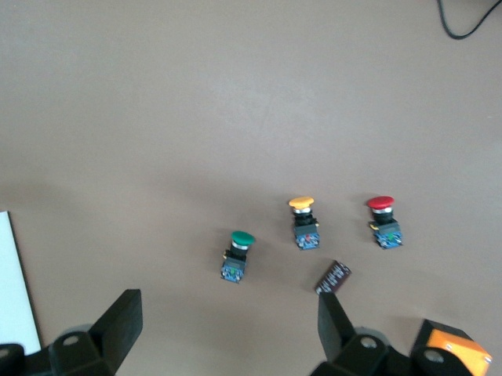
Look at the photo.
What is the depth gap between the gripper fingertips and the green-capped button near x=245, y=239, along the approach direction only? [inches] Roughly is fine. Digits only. 12
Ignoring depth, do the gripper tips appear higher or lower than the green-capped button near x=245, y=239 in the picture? Lower.
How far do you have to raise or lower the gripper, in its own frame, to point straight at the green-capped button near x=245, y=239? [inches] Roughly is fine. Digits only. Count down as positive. 2
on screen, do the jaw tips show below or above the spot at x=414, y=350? Above.
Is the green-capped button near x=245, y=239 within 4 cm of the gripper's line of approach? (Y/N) N.
